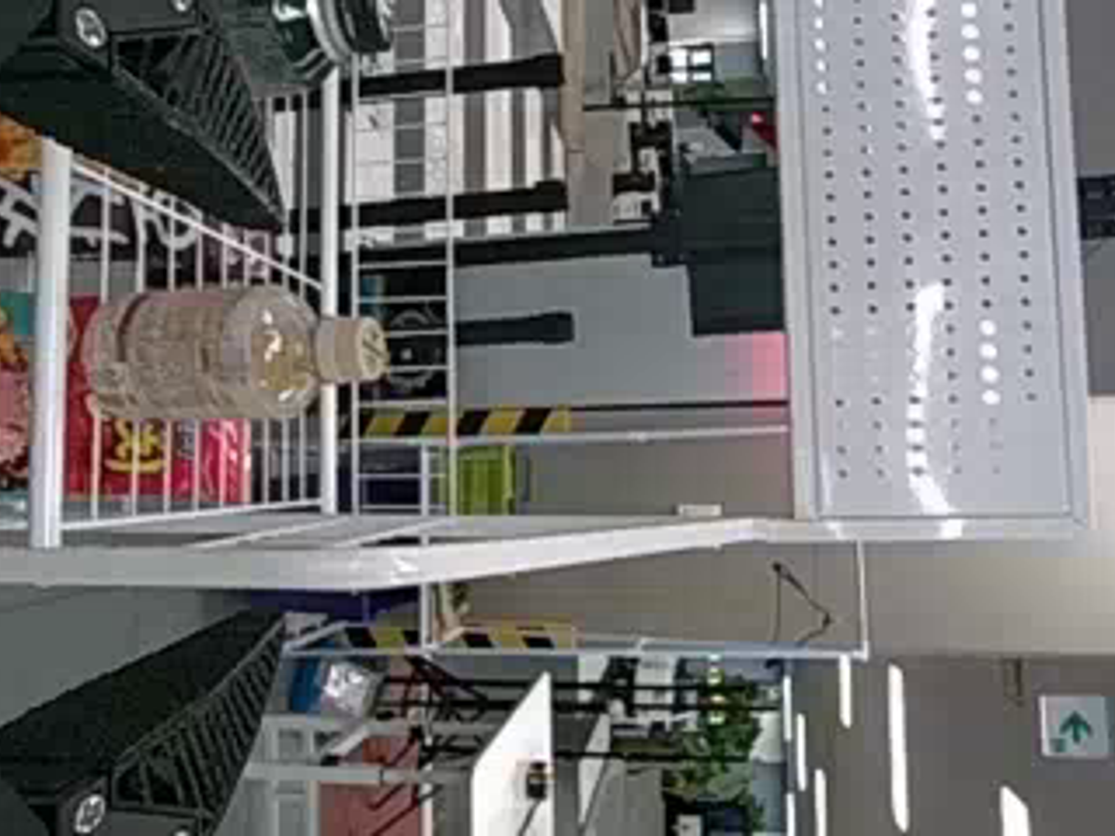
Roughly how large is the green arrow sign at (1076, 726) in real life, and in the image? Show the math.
True span ≈ 21.6 cm
Opposite edges: (1076, 694), (1076, 757)
Span in pixels = 757 − 694 = 63 px
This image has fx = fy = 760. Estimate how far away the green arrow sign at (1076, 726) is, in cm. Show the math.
Distance from the camera = focal length × true span ÷ span in pixels = 760 × 21.6 ÷ 63 = 260.6 cm
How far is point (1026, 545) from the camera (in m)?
2.02
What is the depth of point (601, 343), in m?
2.27
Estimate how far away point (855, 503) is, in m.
0.51
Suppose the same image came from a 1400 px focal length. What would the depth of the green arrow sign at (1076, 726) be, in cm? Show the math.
Distance from the camera = focal length × true span ÷ span in pixels = 1400 × 21.6 ÷ 63 = 480.0 cm
